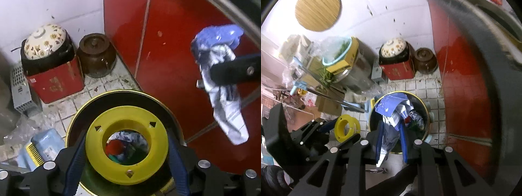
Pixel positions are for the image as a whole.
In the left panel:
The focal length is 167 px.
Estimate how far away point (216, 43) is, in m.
0.12
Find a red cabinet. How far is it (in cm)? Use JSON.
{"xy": [179, 29], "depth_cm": 40.2}
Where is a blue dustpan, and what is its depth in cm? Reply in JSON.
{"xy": [43, 149], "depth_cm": 72.2}
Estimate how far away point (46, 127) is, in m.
0.81
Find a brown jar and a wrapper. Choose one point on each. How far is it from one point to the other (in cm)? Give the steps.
Brown jar: at (96, 56), depth ≈ 82.6 cm
Wrapper: at (227, 106), depth ≈ 11.5 cm
Difference in the image plane ≈ 29.5 cm
Depth difference = 82.6 - 11.5 = 71.1 cm
Distance = √(difference in the image plane² + depth difference²) = √(29.5² + 71.1²) = 77.0 cm
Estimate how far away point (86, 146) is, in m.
0.11
